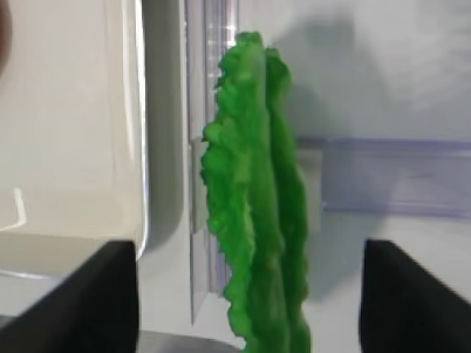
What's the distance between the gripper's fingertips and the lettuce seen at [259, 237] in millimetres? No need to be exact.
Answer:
Roughly 42 millimetres.
